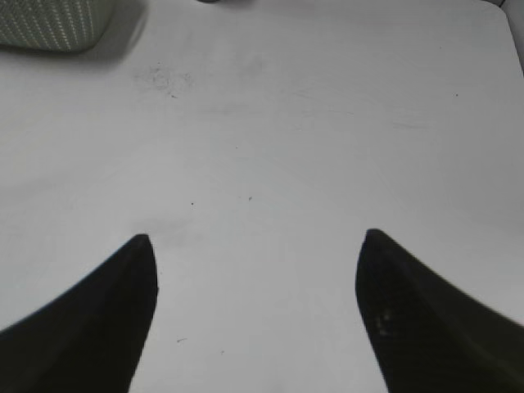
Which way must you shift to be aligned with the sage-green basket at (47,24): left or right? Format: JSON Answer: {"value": "left"}
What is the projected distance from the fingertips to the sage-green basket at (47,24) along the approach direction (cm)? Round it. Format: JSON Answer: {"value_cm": 33}
